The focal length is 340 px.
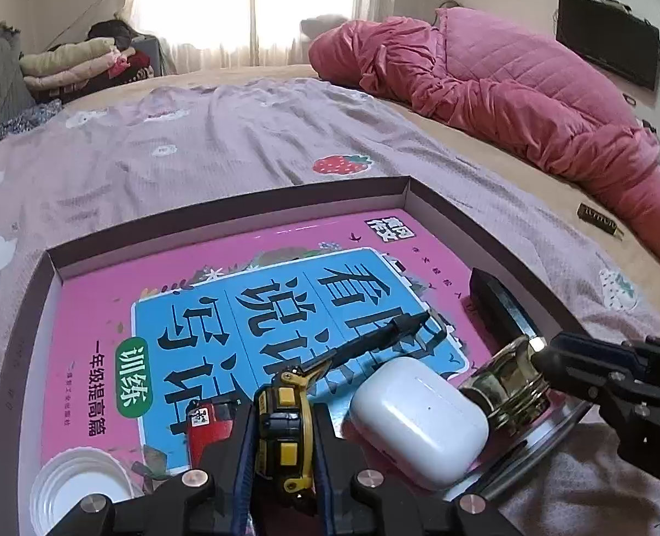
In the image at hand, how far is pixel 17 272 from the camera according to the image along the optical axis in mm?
193

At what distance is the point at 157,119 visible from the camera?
0.514m

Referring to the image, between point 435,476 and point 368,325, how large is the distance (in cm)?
9.2

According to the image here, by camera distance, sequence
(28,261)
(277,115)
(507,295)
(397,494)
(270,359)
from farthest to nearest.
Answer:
(277,115), (28,261), (507,295), (270,359), (397,494)

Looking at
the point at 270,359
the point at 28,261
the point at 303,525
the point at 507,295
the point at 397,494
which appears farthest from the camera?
the point at 28,261

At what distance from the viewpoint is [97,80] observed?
1.178 meters

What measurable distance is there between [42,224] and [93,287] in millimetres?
166

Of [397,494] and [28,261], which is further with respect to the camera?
[28,261]

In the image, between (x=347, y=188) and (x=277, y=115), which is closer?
(x=347, y=188)

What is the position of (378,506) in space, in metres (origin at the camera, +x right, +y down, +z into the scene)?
(0.013, 0.054, 0.063)

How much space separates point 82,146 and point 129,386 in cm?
50.1

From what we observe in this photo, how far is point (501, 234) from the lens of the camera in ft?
0.982

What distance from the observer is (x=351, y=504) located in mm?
65

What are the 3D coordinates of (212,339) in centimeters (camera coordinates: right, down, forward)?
(-6.1, 3.6, 16.3)

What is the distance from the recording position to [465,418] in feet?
0.387

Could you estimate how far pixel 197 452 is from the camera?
0.105m

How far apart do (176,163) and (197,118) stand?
207 millimetres

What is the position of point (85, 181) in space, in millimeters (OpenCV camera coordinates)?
(-296, -125, 330)

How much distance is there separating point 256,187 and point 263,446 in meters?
0.270

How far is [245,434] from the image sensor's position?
8.7cm

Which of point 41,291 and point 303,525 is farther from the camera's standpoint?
point 41,291

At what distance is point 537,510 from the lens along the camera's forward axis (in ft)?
0.356
